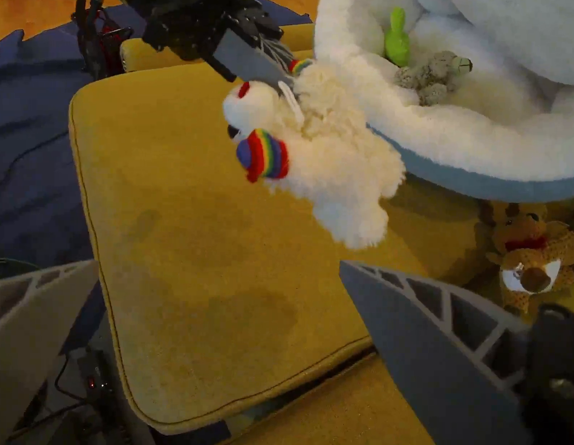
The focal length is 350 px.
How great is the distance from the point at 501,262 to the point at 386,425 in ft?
0.794

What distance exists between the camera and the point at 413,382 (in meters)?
0.084

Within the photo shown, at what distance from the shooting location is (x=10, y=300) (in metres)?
0.072

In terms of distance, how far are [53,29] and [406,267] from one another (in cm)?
223.3

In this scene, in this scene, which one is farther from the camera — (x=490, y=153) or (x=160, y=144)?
(x=160, y=144)

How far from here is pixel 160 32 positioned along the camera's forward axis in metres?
0.206

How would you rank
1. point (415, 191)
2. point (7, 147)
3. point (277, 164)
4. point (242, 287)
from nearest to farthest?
1. point (277, 164)
2. point (242, 287)
3. point (415, 191)
4. point (7, 147)

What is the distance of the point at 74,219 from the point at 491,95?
1.191m

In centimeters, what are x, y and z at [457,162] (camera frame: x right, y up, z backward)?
(19.9, 6.6, -41.8)

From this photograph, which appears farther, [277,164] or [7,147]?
[7,147]

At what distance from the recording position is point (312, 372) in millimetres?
385

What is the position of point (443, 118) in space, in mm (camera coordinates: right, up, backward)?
(194, 124, -434)

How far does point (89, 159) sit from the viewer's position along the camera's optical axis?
1.552 feet

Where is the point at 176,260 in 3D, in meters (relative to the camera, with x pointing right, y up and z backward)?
(-0.120, -0.045, -0.387)

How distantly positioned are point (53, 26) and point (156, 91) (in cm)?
199.4

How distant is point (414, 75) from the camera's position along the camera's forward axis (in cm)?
48.5

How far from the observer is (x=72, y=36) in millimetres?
1647

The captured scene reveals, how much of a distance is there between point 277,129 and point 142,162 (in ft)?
1.023

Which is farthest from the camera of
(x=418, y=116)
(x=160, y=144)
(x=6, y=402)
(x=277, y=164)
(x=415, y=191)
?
(x=415, y=191)

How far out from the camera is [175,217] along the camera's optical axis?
1.362ft

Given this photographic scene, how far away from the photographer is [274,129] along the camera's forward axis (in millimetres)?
212

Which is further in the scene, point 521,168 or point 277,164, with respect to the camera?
point 521,168

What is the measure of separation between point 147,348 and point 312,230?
0.231m
